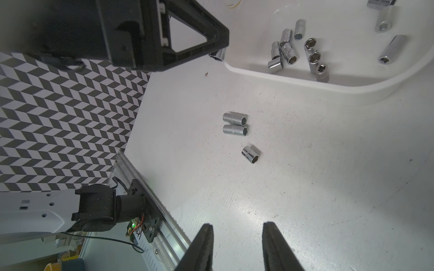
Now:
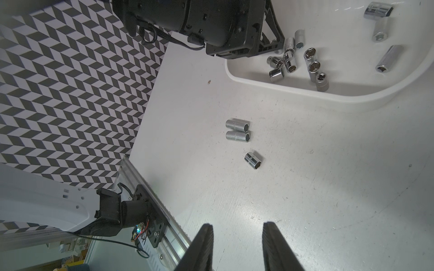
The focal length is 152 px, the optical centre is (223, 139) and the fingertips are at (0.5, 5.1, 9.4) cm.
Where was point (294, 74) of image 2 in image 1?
[294, 66]
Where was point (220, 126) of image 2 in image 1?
[217, 120]
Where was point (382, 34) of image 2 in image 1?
[385, 24]
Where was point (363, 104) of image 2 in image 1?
[364, 96]
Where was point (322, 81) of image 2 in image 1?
[322, 73]
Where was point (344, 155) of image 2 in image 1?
[344, 149]
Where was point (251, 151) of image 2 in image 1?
[248, 145]
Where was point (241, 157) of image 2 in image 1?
[238, 151]
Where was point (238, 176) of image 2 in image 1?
[235, 170]
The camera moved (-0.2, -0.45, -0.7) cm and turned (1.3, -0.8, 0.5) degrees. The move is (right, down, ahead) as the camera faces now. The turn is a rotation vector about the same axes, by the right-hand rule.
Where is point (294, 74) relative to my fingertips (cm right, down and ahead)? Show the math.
In image 1: (294, 66)
Lens distortion: small
Without the rotation = (294, 66) rotated by (-1.3, 0.8, -0.5) degrees = (295, 69)
Disparity in y = 69 - 74 = -5 px, too small to triangulate
Depth by eye: about 24.3 cm
Right of the camera: about 11.4 cm
Down from the camera: about -9.8 cm
Offset = (right, down, depth) - fingertips = (11.4, -9.8, 24.3) - (0.5, 5.1, 9.4) = (10.9, -14.9, 14.9) cm
If I closed now, would that point be between the fingertips? no
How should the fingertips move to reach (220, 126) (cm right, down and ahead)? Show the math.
In image 1: (217, 120)
Lens distortion: small
Without the rotation = (217, 120) rotated by (-1.3, 0.8, -0.5) degrees = (219, 124)
Disparity in y = 124 - 126 = -2 px, too small to triangulate
Depth by eye: about 31.5 cm
Right of the camera = (x - centre x) * depth / focal length = (220 - 223) * 31.5 / 152 = -0.6 cm
Down from the camera = (y - centre y) * depth / focal length = (126 - 139) * 31.5 / 152 = -2.7 cm
Offset = (right, down, depth) - fingertips = (-0.6, -2.7, 31.5) - (0.5, 5.1, 9.4) = (-1.1, -7.8, 22.1) cm
If I closed now, would that point be between the fingertips? no
